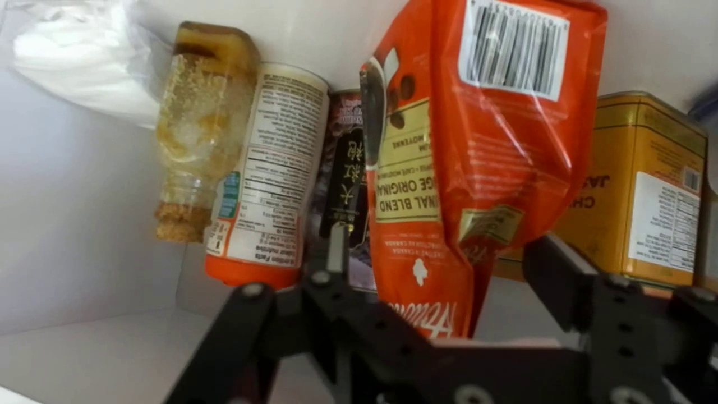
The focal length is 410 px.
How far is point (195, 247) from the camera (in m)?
0.410
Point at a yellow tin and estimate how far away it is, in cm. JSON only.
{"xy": [656, 191], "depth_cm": 21.8}
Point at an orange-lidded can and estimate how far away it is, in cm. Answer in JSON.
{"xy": [269, 169], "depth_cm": 25.7}
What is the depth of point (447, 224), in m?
0.156
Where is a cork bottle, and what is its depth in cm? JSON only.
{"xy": [202, 118], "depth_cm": 22.3}
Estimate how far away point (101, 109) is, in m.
0.277
